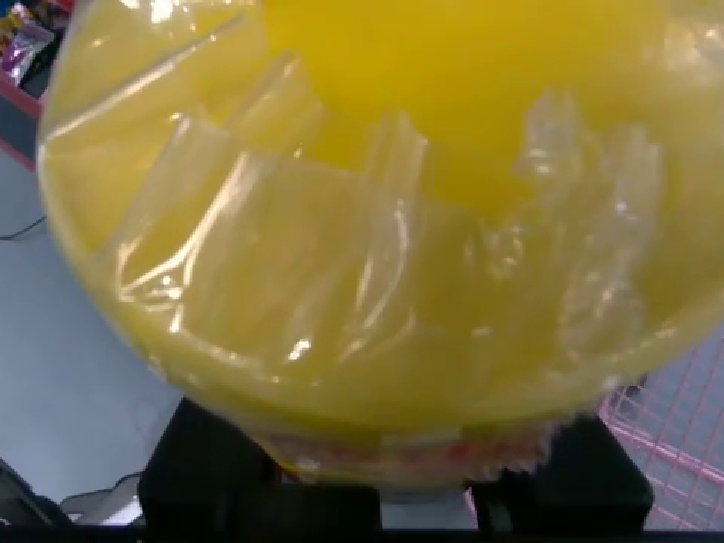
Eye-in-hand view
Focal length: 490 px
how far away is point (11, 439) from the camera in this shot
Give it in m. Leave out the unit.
1.171
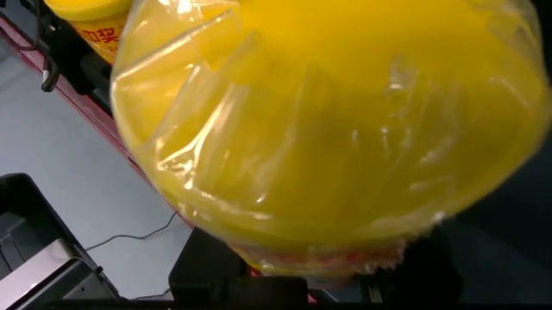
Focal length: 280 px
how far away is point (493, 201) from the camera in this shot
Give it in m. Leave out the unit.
0.272
